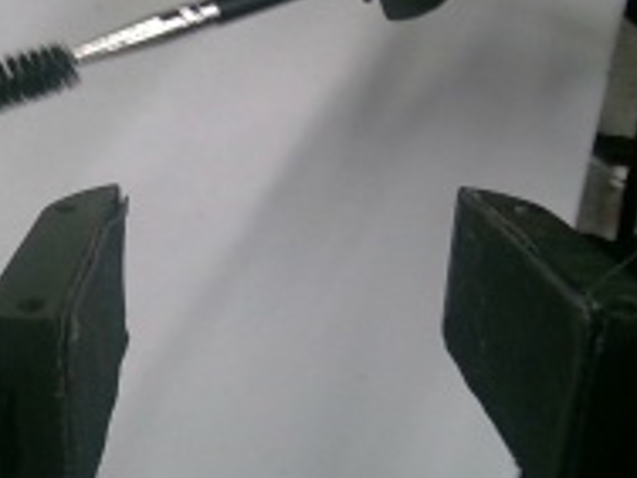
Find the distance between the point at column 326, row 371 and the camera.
The depth is 22.0 cm.

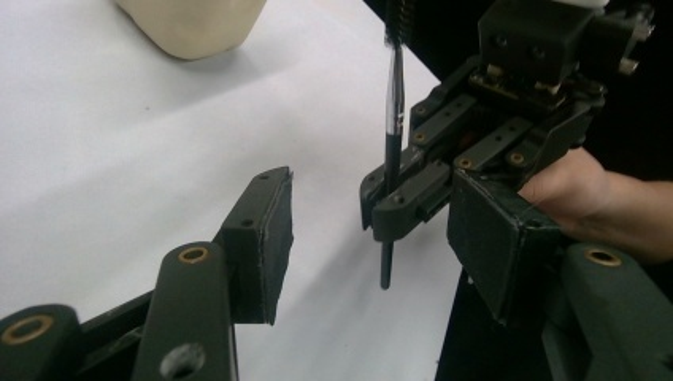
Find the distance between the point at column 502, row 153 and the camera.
The depth is 15.6 cm.

